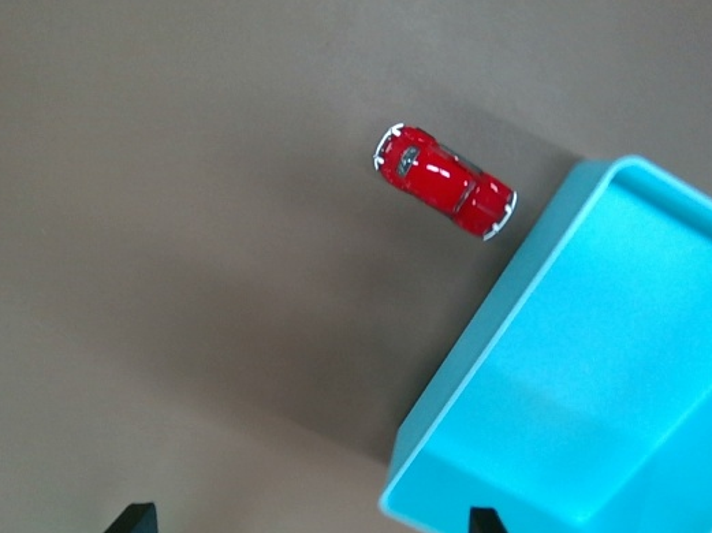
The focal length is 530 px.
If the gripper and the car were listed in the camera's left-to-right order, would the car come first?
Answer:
no
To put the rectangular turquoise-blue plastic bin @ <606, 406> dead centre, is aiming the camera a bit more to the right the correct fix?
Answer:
yes
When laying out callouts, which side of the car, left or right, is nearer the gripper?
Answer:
left
